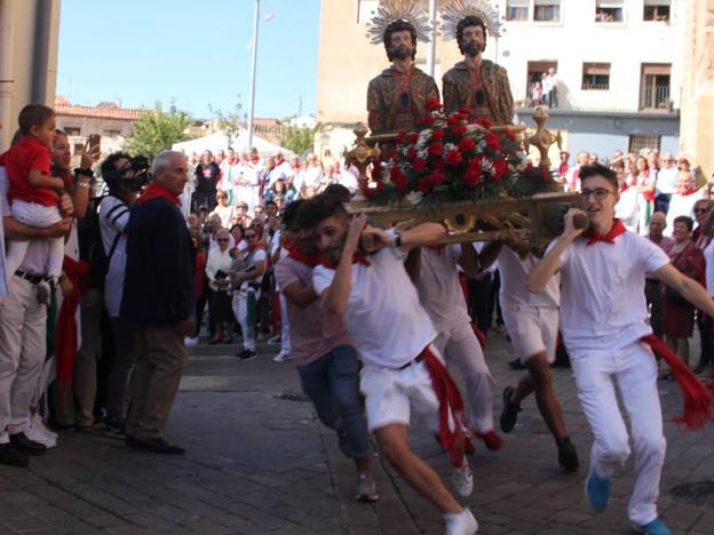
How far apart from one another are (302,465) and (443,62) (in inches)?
1745

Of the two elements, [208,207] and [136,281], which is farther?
[208,207]

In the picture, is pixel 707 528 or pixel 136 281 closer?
pixel 707 528

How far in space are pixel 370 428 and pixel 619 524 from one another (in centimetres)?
165

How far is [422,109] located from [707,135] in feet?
52.4

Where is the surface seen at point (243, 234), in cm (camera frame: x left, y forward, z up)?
(180, 1711, 52)

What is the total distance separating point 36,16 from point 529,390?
6.05 meters

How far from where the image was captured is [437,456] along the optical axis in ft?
26.1

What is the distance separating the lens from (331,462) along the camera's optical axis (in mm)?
7627

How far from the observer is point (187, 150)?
33787 mm

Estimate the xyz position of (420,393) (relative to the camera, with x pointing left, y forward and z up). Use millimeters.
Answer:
(-328, 5660, -656)

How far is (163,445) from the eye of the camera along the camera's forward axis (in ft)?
24.8

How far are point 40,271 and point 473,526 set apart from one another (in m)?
3.44

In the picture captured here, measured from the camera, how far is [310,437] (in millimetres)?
8563

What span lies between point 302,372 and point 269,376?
20.1ft

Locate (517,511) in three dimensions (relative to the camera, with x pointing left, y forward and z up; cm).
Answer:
(-94, 645, -144)

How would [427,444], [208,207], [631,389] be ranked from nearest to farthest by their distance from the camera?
[631,389]
[427,444]
[208,207]

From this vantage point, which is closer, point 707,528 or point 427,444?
point 707,528

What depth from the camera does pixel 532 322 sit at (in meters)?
7.90

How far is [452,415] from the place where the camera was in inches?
229

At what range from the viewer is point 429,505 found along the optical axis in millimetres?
6566

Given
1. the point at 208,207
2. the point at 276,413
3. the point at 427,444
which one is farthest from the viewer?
the point at 208,207

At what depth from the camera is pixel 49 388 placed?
329 inches
